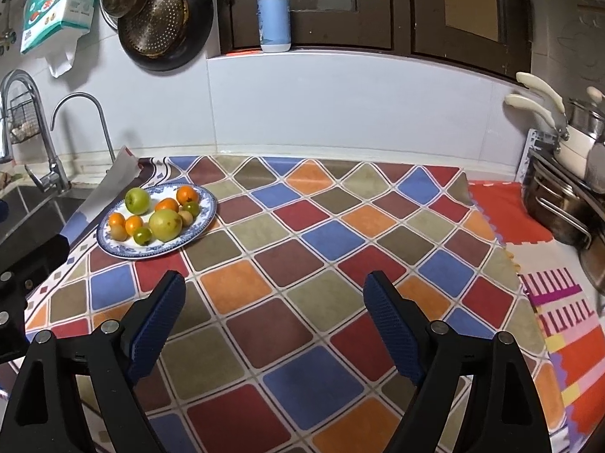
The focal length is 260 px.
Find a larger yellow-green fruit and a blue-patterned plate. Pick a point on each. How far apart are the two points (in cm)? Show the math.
Larger yellow-green fruit: at (165, 224), depth ~ 35.1 cm
Blue-patterned plate: at (127, 251), depth ~ 34.0 cm
Difference in the image plane ~ 7.4 cm
Depth difference = 35.1 - 34.0 = 1.1 cm
Distance = sqrt(difference in the image plane**2 + depth difference**2) = sqrt(7.4**2 + 1.1**2) = 7.5 cm
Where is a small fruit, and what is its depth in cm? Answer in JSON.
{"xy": [137, 200], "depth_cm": 41.3}
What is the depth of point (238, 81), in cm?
47.1
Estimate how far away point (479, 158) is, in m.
0.448
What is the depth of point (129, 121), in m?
0.552
